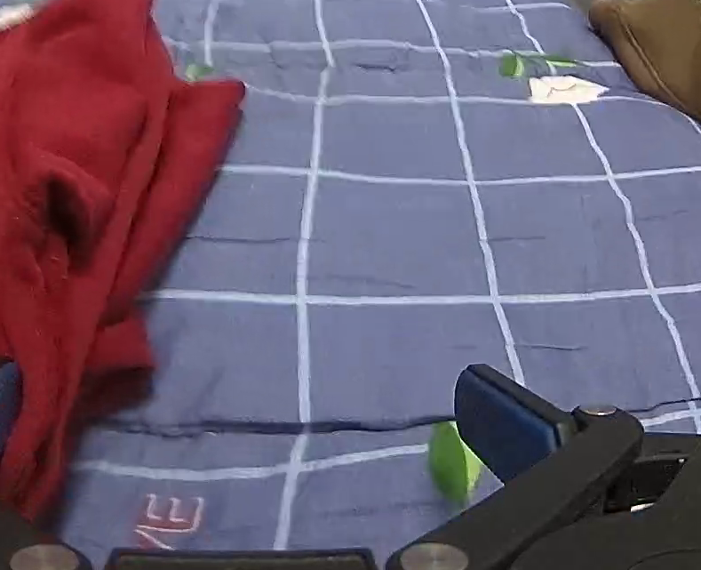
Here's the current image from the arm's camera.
Operator: Tell me the distance from the camera to the spot at (282, 470).
a: 11 inches
b: 4 inches
c: 7 inches
Robot: c
Operator: Tell me the distance from the camera to the spot at (551, 501).
a: 6 inches
b: 3 inches
Robot: b
Operator: Tell me the distance from the camera to the spot at (97, 88).
a: 17 inches
b: 5 inches
c: 9 inches
Robot: c
Operator: Tell me the distance from the camera to the spot at (550, 393).
a: 8 inches
b: 4 inches
c: 17 inches
d: 37 inches
Robot: a
Operator: Tell me the distance from the camera to the spot at (147, 212).
a: 8 inches
b: 2 inches
c: 4 inches
Robot: a
